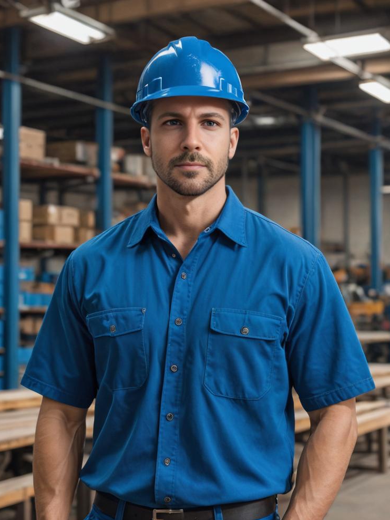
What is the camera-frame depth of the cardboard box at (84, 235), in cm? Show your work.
Opposite edges: (75, 234), (95, 234)
Physical size across the view: about 28.4 cm
Size in pixels = 95 - 75 = 20 px
Focal length: about 780 px
Distance = focal length * physical size / size in pixels = 780 * 28.4 / 20 = 1107.6 cm
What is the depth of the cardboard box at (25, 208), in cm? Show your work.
Opposite edges: (26, 199), (25, 221)
Physical size across the view: about 28.3 cm
Size in pixels = sqrt((26 - 25)^2 + (221 - 199)^2) = 22 px
Distance = focal length * physical size / size in pixels = 780 * 28.3 / 22 = 1003.4 cm
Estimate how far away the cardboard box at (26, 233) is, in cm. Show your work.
Opposite edges: (25, 220), (25, 242)
Physical size across the view: about 28.1 cm
Size in pixels = 242 - 220 = 22 px
Distance = focal length * physical size / size in pixels = 780 * 28.1 / 22 = 996.3 cm
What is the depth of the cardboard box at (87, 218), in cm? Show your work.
Opposite edges: (88, 210), (88, 228)
Physical size across the view: about 25.1 cm
Size in pixels = 228 - 210 = 18 px
Distance = focal length * physical size / size in pixels = 780 * 25.1 / 18 = 1087.7 cm
